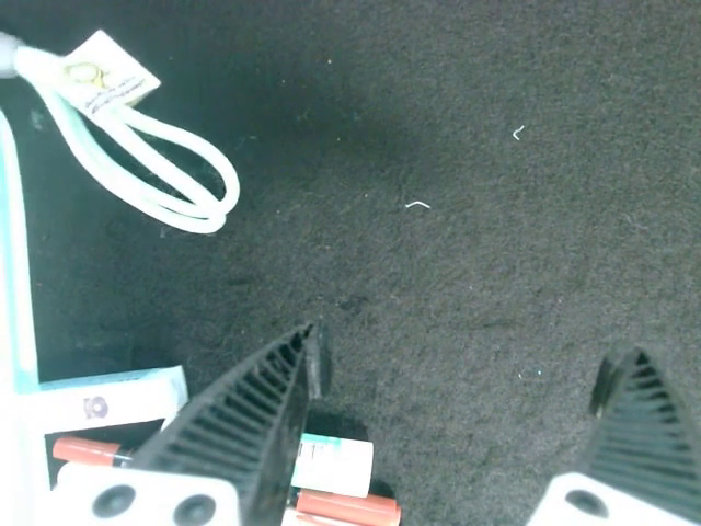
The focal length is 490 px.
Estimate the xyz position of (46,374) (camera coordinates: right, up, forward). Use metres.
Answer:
(-0.132, -0.046, 0.206)

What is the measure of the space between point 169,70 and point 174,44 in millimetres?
10

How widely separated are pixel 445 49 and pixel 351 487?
0.565 feet

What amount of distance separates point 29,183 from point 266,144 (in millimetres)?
97

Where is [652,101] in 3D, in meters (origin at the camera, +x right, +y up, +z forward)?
(0.110, 0.062, 0.190)

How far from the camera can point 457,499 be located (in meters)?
0.207

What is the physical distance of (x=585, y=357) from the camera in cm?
20.0

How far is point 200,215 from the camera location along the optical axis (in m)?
0.197

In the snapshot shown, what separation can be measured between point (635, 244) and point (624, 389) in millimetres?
114

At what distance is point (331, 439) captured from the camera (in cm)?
19.4

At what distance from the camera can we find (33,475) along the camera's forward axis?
0.612 ft

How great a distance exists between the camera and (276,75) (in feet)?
0.633

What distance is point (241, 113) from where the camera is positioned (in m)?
0.194

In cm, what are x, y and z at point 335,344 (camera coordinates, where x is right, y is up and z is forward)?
(-1.2, -3.3, 20.2)

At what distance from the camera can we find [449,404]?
8.01 inches

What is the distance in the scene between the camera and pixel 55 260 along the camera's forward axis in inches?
7.92

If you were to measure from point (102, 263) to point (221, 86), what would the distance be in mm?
86

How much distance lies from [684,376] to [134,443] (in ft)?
0.740
